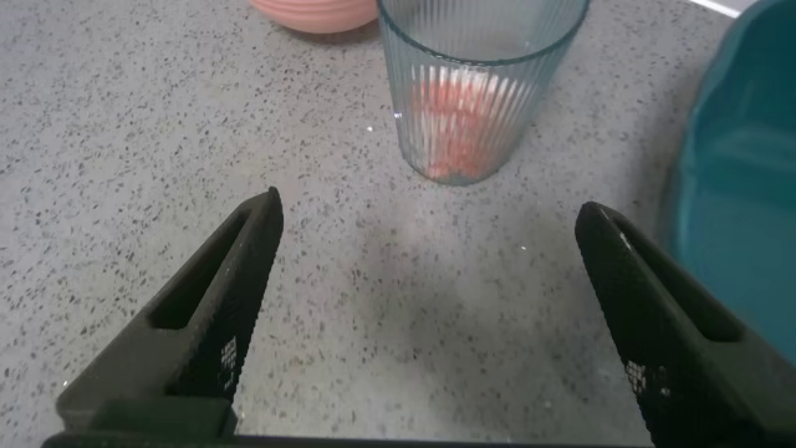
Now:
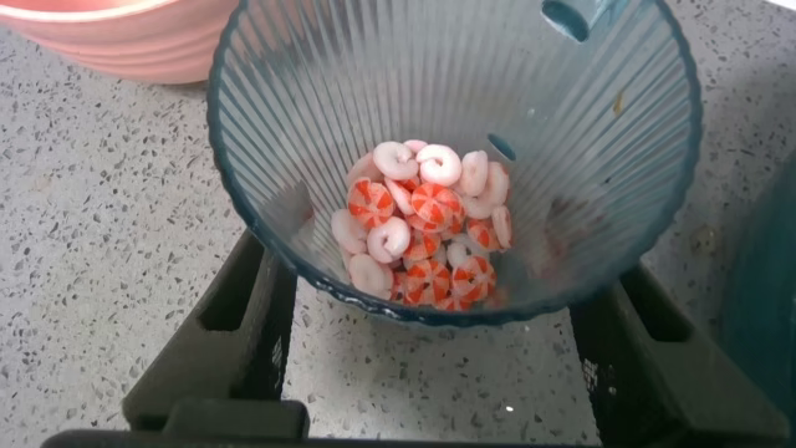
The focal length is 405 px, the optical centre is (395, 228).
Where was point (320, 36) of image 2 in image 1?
out of view
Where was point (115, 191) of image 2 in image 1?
[265, 100]
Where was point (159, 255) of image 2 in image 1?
[294, 141]
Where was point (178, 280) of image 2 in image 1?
[307, 157]
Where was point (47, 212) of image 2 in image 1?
[220, 110]
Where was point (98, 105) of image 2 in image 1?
[254, 47]
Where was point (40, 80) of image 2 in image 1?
[215, 29]
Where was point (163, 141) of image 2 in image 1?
[298, 72]
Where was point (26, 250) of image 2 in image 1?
[206, 132]
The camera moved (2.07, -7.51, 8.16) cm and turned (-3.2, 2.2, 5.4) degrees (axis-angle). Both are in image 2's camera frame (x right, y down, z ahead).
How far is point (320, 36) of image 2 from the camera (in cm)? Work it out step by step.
Match in image 1: out of view, so can't triangulate
Estimated depth ≈ 11.2 cm
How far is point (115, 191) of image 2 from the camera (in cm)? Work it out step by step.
Match in image 1: (265, 100)
Lens distortion: small
Without the rotation = (265, 100) rotated by (3.2, -2.2, -5.4) degrees = (232, 87)
Disparity in x = 232 - 115 = 117 px
Pixels from centre = 232 - 395 = -163 px
Depth = (focal length * move right - pixels from centre * move ahead) / disparity = (405 * 2.07 - (-163) * 8.16) / 117 = (838.35 - (-1330.08)) / 117 = 2168.43 / 117 = 18.5 cm
